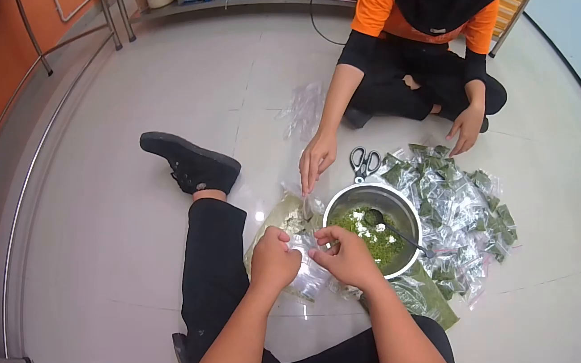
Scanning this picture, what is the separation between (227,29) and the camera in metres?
1.037

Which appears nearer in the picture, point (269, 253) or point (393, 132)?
point (269, 253)

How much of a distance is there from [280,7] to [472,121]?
0.934 meters

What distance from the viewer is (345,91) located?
24.44 inches

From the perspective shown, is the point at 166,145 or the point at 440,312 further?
the point at 166,145

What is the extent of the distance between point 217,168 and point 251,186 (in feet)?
0.350

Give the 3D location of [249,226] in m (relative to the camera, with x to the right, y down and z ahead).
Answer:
(-0.100, 0.108, 0.666)

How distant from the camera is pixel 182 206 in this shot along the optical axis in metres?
0.652

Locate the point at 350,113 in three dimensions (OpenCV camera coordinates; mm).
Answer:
(165, -197, 759)

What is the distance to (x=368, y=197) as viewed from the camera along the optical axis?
0.669m

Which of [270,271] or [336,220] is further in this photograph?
[336,220]

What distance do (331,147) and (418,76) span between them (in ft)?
1.368

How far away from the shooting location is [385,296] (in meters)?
0.379

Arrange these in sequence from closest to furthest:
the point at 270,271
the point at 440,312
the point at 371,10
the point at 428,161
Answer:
the point at 270,271
the point at 440,312
the point at 371,10
the point at 428,161

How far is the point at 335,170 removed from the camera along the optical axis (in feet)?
2.416

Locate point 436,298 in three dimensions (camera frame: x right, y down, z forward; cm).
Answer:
(32.5, 26.6, 52.5)

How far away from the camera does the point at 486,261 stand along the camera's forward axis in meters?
0.586

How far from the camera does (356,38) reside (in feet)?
2.051

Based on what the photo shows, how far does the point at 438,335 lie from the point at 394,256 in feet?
0.778

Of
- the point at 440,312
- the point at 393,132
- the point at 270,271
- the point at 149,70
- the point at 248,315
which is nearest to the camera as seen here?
the point at 248,315

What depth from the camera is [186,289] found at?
1.678ft

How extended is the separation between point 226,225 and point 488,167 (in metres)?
0.825

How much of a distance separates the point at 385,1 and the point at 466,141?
1.397 ft
